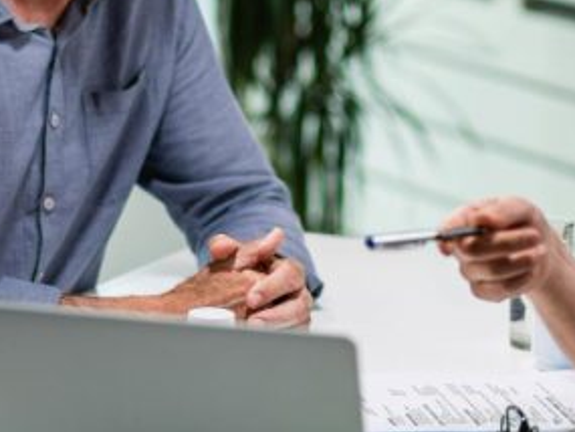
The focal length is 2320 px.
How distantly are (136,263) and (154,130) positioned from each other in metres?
1.05

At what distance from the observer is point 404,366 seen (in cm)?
231

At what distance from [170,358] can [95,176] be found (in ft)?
3.62

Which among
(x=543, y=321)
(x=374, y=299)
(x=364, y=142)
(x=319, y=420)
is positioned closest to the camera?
(x=319, y=420)

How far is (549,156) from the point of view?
190 inches

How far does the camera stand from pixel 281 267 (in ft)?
8.14

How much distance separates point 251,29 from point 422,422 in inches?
104

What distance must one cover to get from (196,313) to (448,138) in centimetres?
297

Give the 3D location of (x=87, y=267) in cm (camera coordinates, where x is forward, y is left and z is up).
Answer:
(277, 24, -6)

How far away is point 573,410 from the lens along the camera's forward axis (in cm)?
216

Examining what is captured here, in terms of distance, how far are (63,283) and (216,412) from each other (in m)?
1.10

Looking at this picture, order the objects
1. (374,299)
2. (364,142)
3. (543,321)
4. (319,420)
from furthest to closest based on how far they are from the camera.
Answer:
(364,142) > (374,299) > (543,321) > (319,420)

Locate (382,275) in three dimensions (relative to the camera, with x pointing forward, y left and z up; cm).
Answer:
(269, -11, -7)

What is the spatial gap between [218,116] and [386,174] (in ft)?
8.24

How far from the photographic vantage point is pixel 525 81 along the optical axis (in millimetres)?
4843

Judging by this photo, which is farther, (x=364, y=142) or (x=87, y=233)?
(x=364, y=142)

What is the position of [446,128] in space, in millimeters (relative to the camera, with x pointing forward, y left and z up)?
(5105, -351, 193)

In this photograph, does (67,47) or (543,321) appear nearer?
(543,321)

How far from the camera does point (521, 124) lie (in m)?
4.89

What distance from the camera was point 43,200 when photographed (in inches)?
105

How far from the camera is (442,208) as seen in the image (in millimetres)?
5185

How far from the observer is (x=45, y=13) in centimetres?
268
